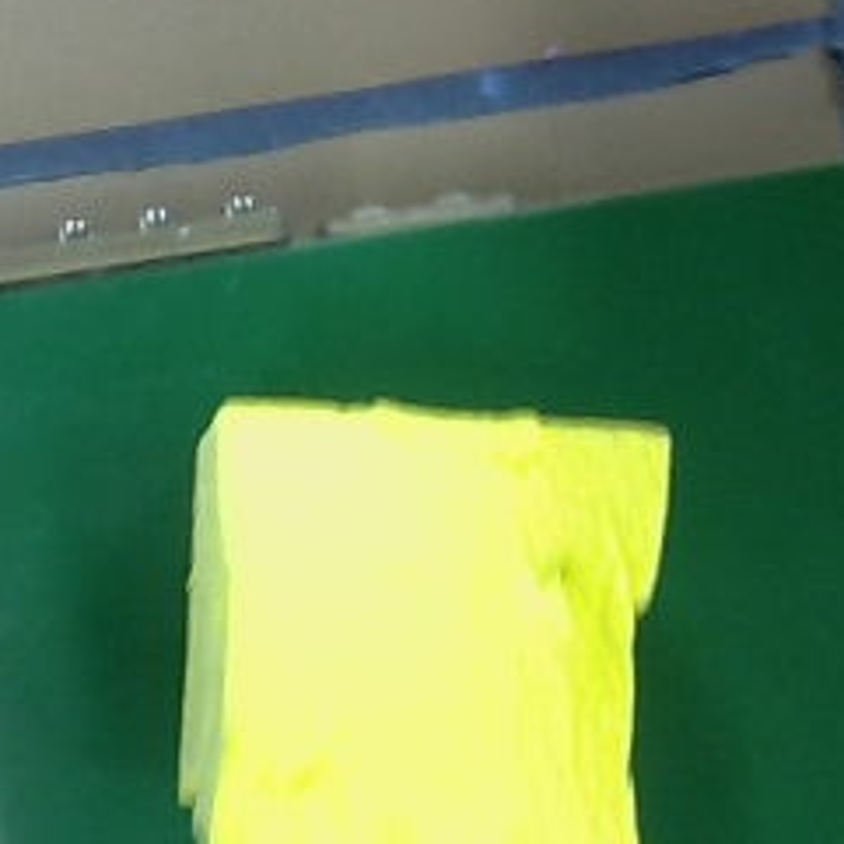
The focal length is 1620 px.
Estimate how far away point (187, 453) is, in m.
0.266
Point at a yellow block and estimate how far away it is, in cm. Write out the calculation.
Location: (422, 583)
Opposite edges: (191, 637), (631, 663)
Span in pixels = √((631 - 191)² + (663 - 637)²) = 441 px
Physical span ≈ 6.9 cm
Depth = focal length × physical span / span in pixels = 1620 × 6.9 / 441 = 25.3 cm
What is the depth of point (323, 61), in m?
0.333
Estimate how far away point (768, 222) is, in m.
0.269
